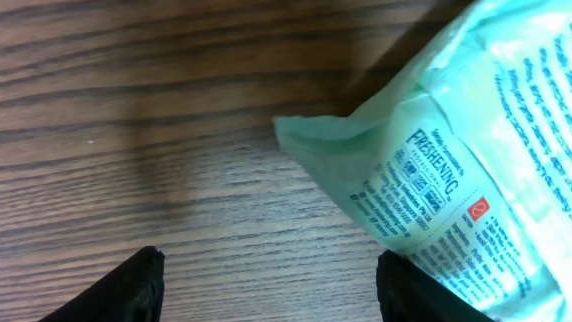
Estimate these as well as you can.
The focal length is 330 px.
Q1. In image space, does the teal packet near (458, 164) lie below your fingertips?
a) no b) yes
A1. a) no

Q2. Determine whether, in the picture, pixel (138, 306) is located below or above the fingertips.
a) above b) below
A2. b) below

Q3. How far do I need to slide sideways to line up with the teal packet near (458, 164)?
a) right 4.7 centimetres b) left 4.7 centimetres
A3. a) right 4.7 centimetres

